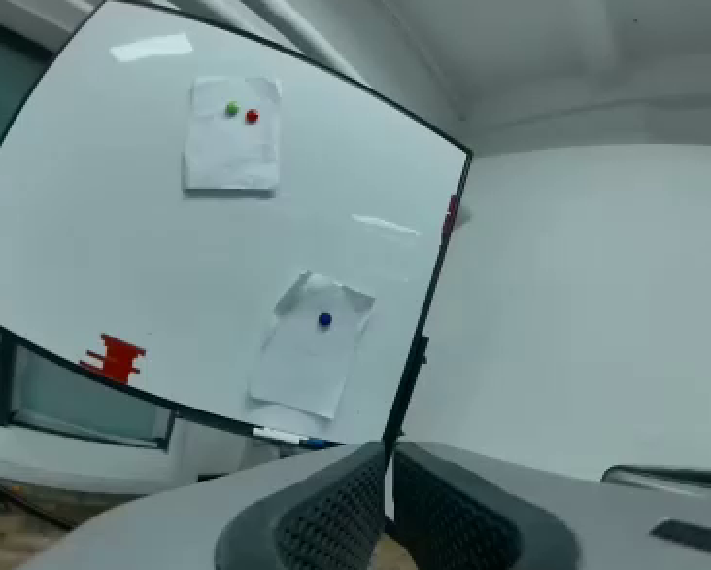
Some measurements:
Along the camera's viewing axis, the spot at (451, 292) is 1694 millimetres out.
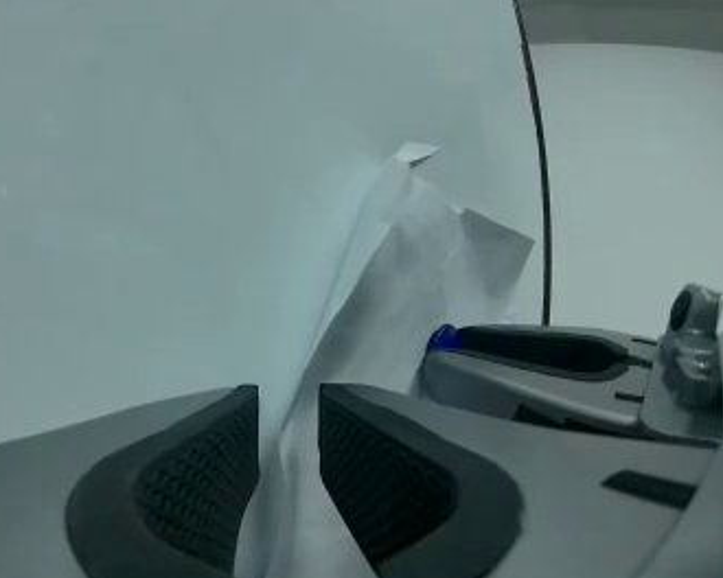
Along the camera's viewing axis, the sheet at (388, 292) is 158 millimetres out.
